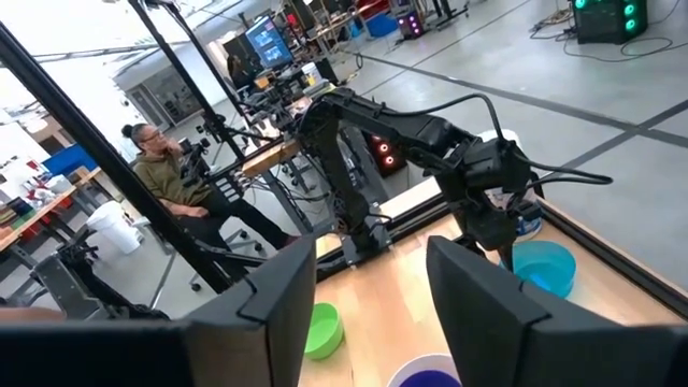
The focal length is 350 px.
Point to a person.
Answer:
(161, 171)

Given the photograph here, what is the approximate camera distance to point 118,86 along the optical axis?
4475mm

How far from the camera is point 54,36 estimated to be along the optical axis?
3.895 m

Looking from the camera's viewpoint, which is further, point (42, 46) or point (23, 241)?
point (42, 46)

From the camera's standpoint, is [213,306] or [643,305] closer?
[213,306]

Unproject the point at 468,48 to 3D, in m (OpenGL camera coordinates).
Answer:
(1.700, 1.942, -4.677)

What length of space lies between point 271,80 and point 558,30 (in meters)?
3.162

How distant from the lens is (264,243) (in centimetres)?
298.1

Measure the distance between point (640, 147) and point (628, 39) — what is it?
1604mm

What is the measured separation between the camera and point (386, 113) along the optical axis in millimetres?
581

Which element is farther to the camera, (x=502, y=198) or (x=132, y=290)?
(x=132, y=290)

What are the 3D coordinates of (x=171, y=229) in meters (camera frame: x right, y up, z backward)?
(-0.382, -0.082, -0.778)

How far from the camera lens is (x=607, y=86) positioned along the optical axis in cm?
254.4

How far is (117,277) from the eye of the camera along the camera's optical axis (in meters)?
3.682

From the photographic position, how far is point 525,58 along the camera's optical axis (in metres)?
3.617

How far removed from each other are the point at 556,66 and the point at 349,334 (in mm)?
3454

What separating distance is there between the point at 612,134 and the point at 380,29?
4.987 meters

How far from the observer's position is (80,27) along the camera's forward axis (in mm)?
4047
